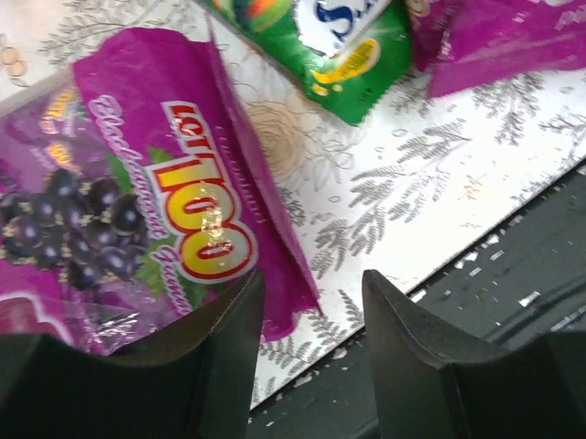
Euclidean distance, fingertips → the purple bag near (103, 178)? 0.089 m
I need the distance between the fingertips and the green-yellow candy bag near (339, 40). 0.106 m
